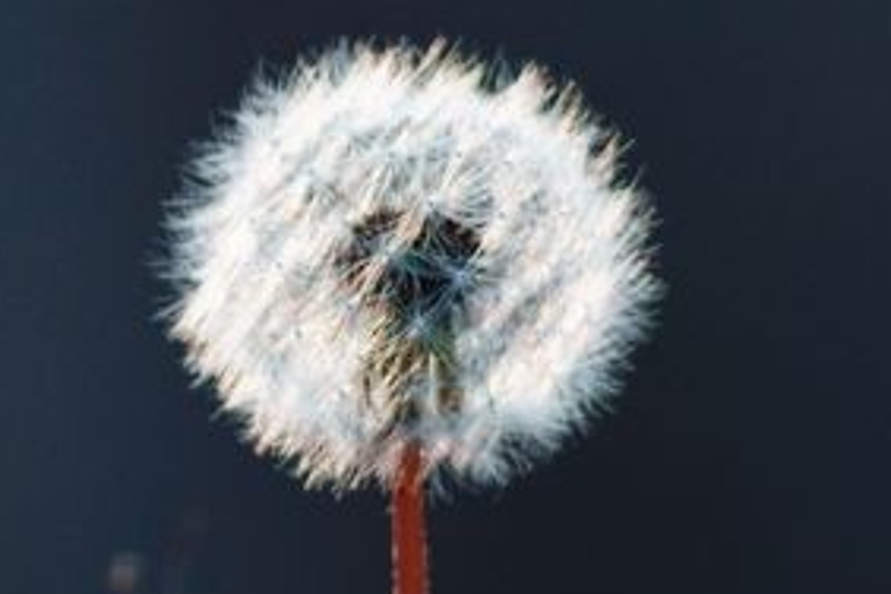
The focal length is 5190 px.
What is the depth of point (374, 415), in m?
0.46
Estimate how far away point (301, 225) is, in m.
0.48
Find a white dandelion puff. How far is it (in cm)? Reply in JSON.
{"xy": [409, 266], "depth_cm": 47.6}
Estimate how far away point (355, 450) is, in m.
0.46
